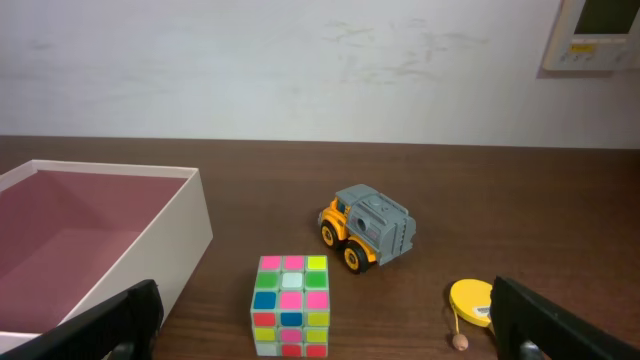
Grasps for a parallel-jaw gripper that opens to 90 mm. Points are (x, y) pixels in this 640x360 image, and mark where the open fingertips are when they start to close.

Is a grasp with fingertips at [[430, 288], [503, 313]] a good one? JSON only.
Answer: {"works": true}

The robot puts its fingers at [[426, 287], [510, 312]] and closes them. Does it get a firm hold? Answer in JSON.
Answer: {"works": true}

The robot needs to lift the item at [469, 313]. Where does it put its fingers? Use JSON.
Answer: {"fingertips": [[438, 288], [495, 310]]}

